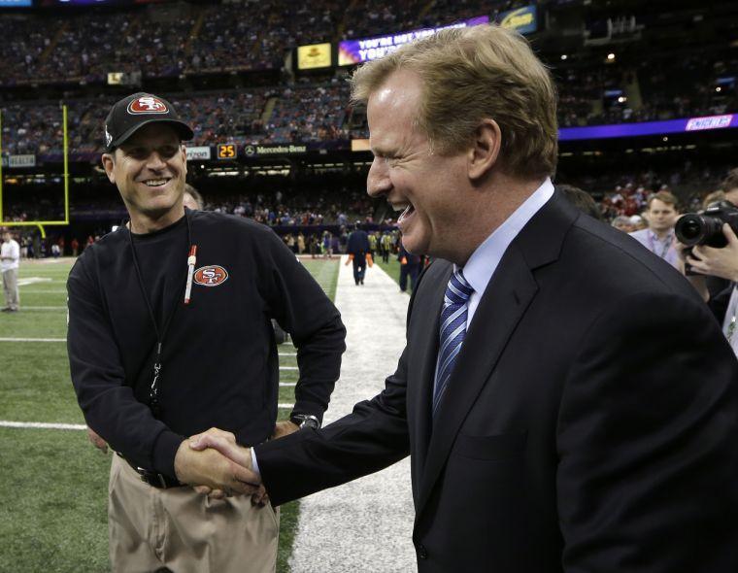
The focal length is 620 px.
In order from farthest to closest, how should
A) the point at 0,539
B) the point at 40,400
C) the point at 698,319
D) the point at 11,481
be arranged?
1. the point at 40,400
2. the point at 11,481
3. the point at 0,539
4. the point at 698,319

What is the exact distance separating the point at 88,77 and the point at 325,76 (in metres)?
20.4

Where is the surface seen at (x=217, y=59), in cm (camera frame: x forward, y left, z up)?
(5378, 1311, 1956)

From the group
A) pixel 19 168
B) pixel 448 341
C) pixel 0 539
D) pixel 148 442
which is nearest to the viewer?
pixel 448 341

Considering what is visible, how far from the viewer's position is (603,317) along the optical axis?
102cm

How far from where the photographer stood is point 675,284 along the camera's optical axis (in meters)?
1.03

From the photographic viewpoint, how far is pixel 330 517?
3.83 meters

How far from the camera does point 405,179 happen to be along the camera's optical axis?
1.38 m

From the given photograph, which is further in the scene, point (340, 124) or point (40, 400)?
point (340, 124)

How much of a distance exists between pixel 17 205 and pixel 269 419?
5470 centimetres

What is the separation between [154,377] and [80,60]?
204ft

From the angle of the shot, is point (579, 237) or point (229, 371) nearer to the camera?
point (579, 237)

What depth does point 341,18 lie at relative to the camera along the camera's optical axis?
176 ft

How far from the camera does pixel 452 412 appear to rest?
1.23m

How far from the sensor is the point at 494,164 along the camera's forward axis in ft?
4.31

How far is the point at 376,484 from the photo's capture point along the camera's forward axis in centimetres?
434

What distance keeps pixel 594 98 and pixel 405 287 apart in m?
31.2

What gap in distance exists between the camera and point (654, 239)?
20.6ft

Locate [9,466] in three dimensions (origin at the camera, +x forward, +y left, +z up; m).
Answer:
(4.69, 2.71, -1.36)

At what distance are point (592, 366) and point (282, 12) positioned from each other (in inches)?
2368

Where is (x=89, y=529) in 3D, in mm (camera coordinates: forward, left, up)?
(3730, 1670, -1455)

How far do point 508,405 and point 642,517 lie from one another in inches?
11.0

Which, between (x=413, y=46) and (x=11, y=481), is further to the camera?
(x=11, y=481)
